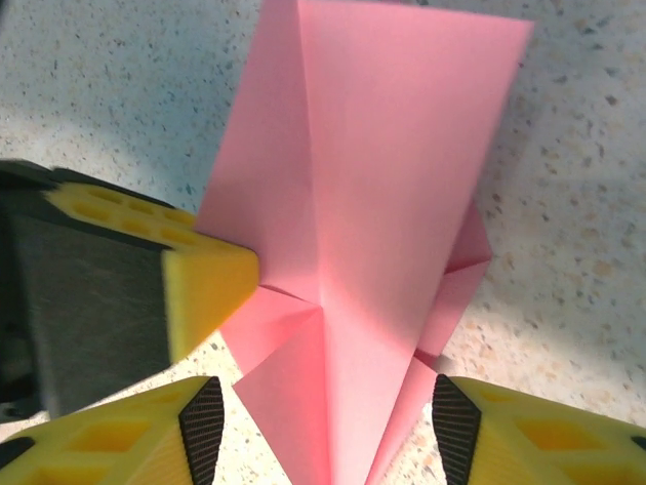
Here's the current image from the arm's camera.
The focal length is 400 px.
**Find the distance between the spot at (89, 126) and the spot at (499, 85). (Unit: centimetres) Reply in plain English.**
The real-world distance between the spot at (89, 126) and the spot at (499, 85) is approximately 22.0 centimetres.

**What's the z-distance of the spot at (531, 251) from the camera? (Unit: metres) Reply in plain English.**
Along the camera's viewing axis, the spot at (531, 251) is 0.118 metres out.

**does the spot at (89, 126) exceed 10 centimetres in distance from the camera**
Yes

